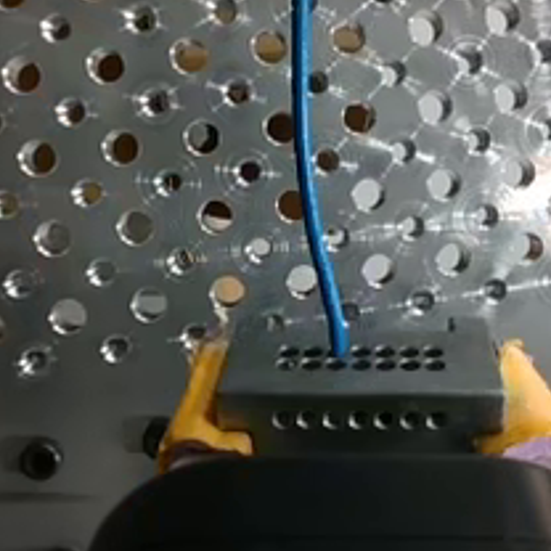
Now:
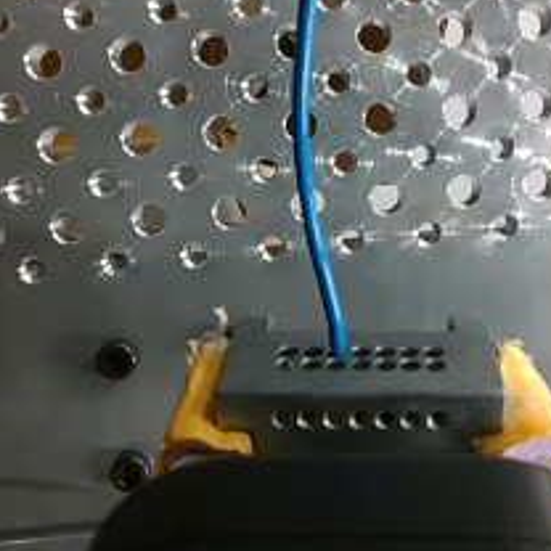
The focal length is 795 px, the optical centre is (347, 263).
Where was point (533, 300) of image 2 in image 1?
hidden
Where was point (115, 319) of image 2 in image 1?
[38, 418]
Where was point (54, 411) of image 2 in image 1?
out of view
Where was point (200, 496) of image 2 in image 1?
on the gripper
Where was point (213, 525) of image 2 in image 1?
on the gripper
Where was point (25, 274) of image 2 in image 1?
out of view
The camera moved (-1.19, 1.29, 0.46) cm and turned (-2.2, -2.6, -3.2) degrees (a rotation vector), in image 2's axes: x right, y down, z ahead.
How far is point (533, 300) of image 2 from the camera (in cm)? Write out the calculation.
Same point in image 1: hidden, so can't triangulate
Depth by eye ~ 20.9 cm
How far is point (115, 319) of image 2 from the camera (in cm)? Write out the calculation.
Same point in image 1: (38, 418)
Lens distortion: small
Without the rotation = (38, 418) rotated by (2.2, 2.6, 3.2) degrees = (74, 368)
Parallax in y = 368 - 319 = 49 px
Pixels from centre = 368 - 263 = 105 px
Depth = (focal length * move down - pixels from centre * move ahead) / parallax = (795 * 1.29 - 105 * 0.46) / 49 = (1025.55 - 48.3) / 49 = 977.25 / 49 = 19.9 cm
